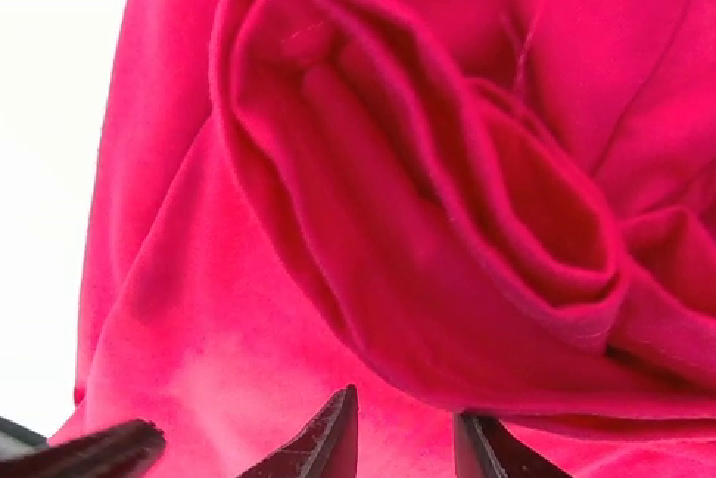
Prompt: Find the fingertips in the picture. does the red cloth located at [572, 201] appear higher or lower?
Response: higher

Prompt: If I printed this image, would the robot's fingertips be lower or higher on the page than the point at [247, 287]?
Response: lower

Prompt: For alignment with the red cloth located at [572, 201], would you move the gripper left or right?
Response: right

